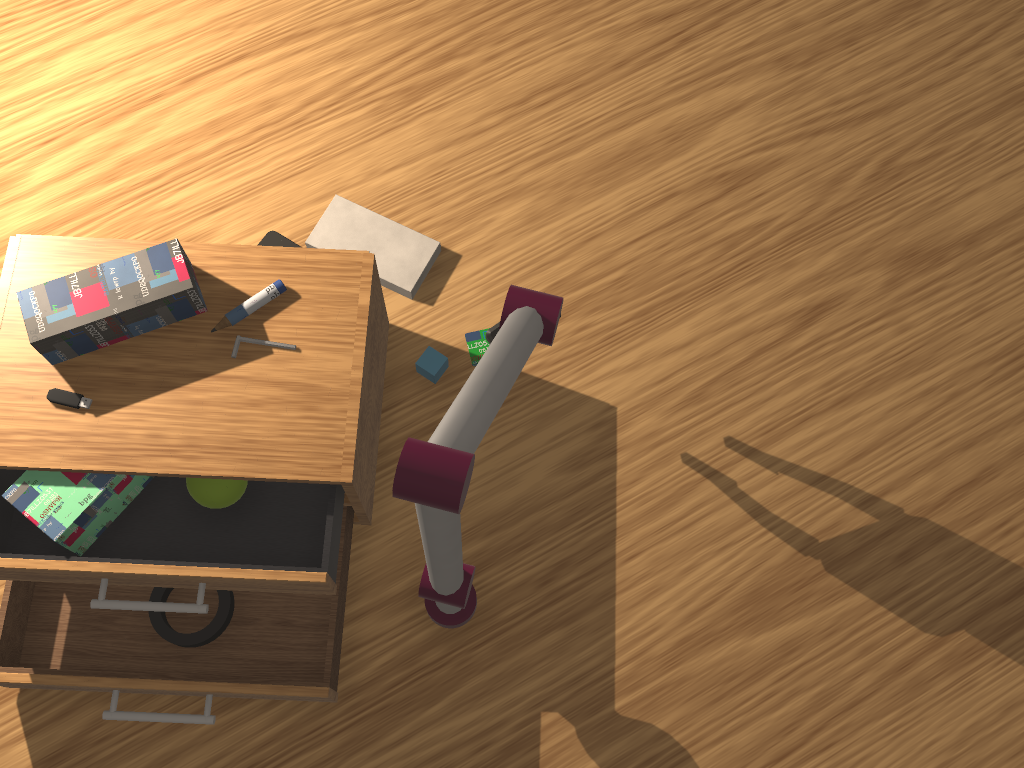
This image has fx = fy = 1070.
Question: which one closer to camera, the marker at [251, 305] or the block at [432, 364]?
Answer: marker

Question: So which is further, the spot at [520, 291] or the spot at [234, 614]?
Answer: spot at [234, 614]

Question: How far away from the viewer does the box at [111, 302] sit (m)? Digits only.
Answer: 1.27

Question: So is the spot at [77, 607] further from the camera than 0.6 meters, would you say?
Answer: Yes

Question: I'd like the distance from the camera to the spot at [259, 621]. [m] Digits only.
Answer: 1.41

